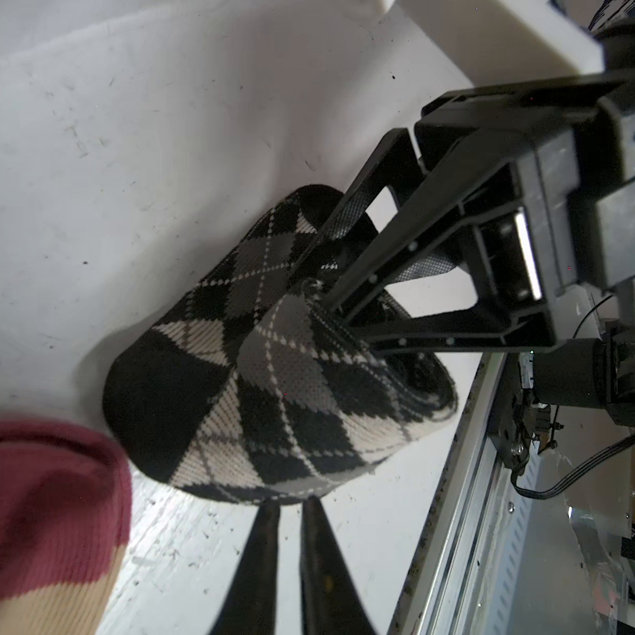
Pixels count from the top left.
best vertical move in the frame to get closer to the argyle sock: up
From the camera's view, the argyle sock is located, with respect to the hand, on the left.
